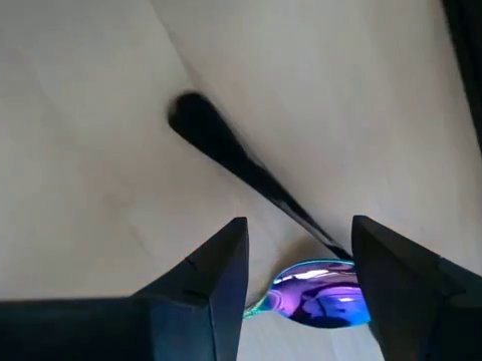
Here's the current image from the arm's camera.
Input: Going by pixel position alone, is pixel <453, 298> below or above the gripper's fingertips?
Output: below
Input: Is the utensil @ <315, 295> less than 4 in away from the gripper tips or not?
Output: yes
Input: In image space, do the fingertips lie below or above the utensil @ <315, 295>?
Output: above
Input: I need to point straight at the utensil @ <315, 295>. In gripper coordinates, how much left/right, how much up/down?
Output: right 0.5 in / down 1.8 in
